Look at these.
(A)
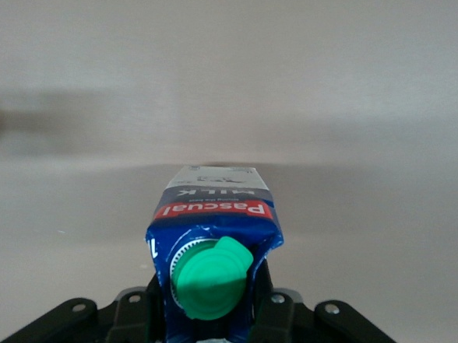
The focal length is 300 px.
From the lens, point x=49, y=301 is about 37.8 centimetres away.
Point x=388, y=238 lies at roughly 38.4 centimetres from the camera.
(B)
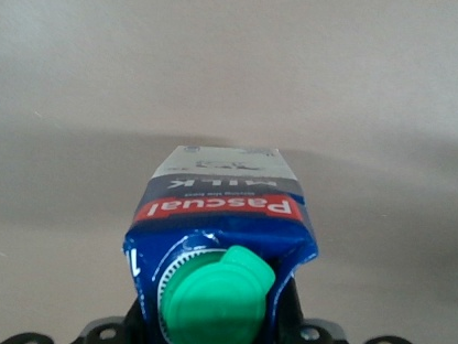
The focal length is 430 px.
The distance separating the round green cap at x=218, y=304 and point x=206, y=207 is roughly 3.1 centimetres.
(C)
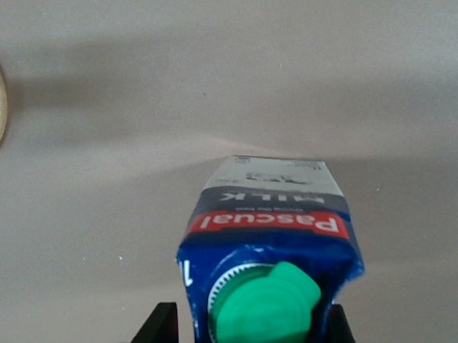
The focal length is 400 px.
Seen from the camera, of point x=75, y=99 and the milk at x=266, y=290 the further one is point x=75, y=99.
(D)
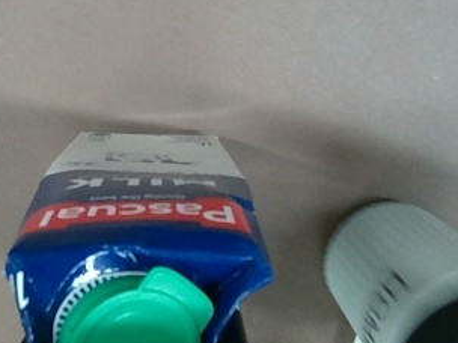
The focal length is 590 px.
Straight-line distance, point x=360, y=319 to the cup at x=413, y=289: 3.9 centimetres.
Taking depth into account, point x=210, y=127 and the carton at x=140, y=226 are 19.5 centimetres apart.
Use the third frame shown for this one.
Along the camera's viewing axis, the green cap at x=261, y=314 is 10.7 centimetres out.
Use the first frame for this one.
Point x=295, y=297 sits 12.2 centimetres from the camera.
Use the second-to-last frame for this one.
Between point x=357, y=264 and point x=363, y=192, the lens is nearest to point x=357, y=264.
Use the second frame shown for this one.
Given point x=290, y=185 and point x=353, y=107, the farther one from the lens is point x=353, y=107.
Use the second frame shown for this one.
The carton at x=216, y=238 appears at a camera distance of 12.5 centimetres.
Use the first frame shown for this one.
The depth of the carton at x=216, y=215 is 12.9 centimetres.
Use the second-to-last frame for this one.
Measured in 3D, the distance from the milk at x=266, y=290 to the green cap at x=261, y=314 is 0.7 centimetres.
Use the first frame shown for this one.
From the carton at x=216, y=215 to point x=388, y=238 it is 33.8 centimetres.
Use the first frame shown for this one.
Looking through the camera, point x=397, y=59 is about 34.8 centimetres away.
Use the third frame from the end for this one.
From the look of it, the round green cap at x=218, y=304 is 12.2 centimetres from the camera.
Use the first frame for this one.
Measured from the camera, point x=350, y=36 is 34.1 centimetres away.
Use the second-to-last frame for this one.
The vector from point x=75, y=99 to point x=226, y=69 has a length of 11.2 centimetres.
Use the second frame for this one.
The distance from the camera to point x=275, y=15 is 35.0 centimetres.
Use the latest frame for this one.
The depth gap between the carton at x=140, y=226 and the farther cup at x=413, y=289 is 12.5 centimetres.
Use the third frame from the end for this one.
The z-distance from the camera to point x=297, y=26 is 35.2 centimetres.
